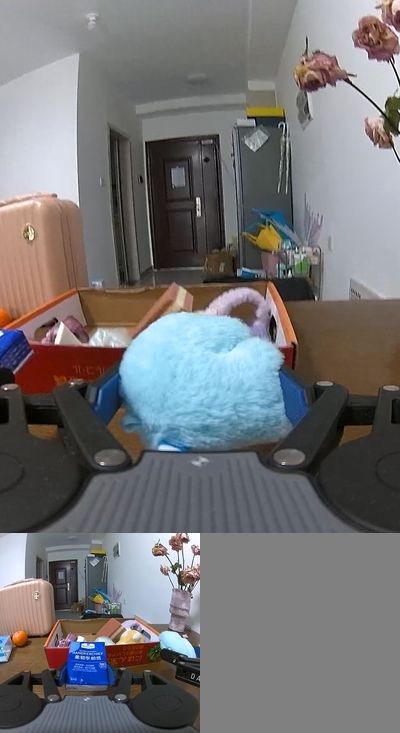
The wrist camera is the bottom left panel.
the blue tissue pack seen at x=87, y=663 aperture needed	1.9 inches
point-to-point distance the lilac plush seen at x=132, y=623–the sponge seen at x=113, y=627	4.0 inches
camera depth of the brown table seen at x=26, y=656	13.1 inches
